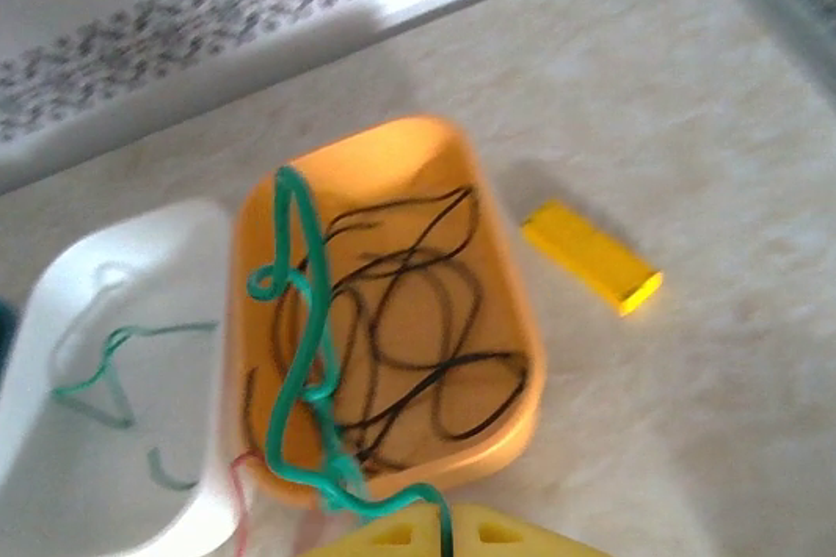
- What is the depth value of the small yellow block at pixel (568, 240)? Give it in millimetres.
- 384 mm
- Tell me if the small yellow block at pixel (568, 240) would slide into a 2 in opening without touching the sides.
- yes
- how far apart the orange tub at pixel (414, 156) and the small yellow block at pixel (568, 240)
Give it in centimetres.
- 12.5 cm
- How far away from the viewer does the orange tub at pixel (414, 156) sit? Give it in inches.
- 16.9 in
